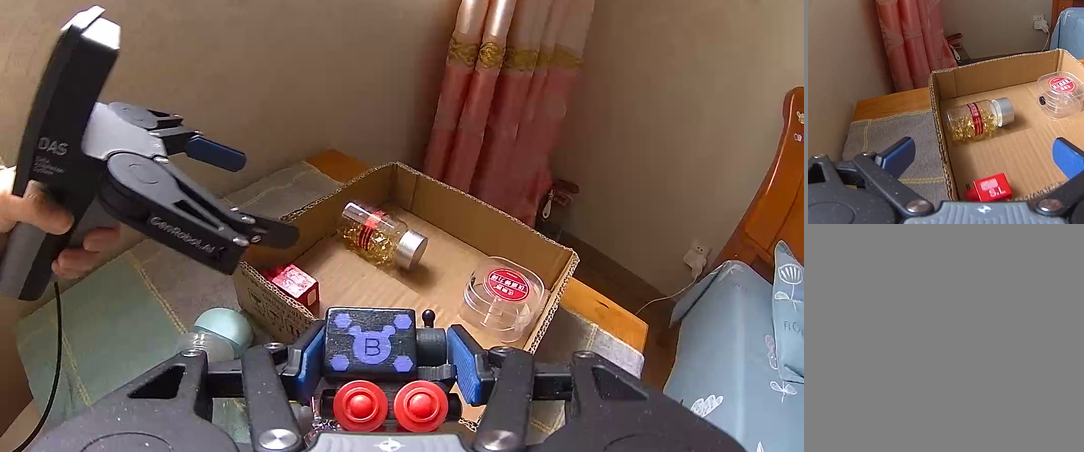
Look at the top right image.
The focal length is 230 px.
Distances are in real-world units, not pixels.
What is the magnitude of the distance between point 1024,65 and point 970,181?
9.16 inches

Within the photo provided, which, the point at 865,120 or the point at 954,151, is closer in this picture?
the point at 954,151

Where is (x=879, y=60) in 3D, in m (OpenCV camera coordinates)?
(-0.216, -0.159, 0.689)

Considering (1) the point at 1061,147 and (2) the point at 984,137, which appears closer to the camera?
(1) the point at 1061,147

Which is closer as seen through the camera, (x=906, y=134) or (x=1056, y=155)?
(x=1056, y=155)

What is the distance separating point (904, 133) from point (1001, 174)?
18.2 cm

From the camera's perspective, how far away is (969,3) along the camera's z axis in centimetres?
122.9

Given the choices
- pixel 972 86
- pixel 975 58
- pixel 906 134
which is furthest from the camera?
pixel 975 58

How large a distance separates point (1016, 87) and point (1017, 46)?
116.3 centimetres

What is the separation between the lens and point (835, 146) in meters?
0.351

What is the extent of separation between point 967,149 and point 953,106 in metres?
0.103

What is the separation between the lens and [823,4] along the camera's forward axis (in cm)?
34.1

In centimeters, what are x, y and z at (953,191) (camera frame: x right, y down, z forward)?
(0.5, 7.6, 20.5)

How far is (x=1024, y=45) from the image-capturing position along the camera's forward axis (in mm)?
1438

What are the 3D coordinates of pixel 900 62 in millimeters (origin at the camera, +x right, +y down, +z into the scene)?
(-148, -155, 696)

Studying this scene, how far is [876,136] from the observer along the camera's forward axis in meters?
0.371

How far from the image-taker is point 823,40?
34.7 centimetres

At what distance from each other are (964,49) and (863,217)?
132.2 centimetres

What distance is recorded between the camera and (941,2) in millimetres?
1213

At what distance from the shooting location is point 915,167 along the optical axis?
0.310 meters

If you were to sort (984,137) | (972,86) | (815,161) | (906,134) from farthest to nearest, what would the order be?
(972,86) > (906,134) > (984,137) > (815,161)

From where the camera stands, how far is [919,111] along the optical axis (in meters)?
0.405

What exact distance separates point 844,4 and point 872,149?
330 millimetres
